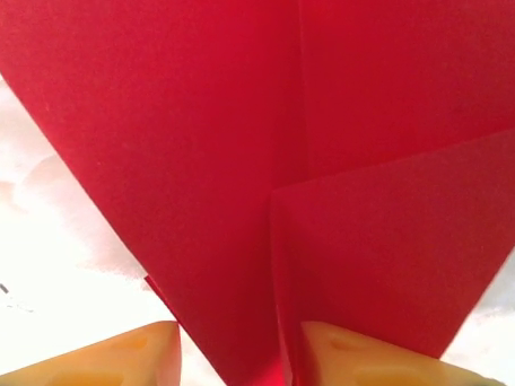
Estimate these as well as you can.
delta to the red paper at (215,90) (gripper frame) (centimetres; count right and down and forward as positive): (-0.5, -4.8, 2.3)
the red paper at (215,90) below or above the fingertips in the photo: above
